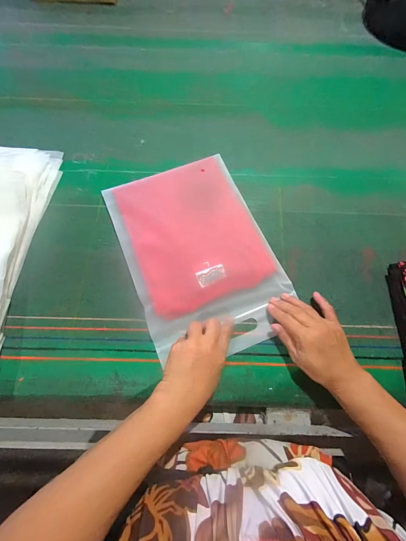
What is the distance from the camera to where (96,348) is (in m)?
0.404

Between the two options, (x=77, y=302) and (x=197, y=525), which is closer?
(x=197, y=525)

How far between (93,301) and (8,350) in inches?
5.79

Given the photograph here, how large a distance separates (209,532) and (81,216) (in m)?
0.479

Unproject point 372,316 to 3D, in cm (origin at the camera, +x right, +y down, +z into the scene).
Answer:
(28.0, 7.6, 42.1)

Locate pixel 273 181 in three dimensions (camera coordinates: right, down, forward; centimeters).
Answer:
(14.3, -18.1, 52.0)

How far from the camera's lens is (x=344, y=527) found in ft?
0.686

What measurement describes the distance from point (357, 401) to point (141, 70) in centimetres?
91.9

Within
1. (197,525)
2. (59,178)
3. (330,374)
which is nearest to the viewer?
(197,525)

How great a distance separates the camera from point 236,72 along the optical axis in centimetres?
74.2

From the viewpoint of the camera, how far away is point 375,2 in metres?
0.674

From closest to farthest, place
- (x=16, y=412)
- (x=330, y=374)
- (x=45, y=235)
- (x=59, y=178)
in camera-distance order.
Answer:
1. (x=330, y=374)
2. (x=16, y=412)
3. (x=45, y=235)
4. (x=59, y=178)

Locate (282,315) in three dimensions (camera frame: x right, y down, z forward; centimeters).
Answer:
(12.2, 6.9, 39.2)

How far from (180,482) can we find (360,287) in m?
0.391

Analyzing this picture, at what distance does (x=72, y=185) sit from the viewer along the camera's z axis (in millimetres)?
508

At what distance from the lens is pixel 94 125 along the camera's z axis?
0.546 meters

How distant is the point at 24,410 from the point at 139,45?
92.2 cm

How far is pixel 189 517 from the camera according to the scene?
0.230 meters

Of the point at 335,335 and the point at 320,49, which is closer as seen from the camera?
the point at 335,335

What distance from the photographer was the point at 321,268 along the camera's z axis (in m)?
0.454

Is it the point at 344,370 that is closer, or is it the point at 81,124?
the point at 344,370

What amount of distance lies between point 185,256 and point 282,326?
19.4 centimetres

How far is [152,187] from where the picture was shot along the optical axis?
0.485 meters
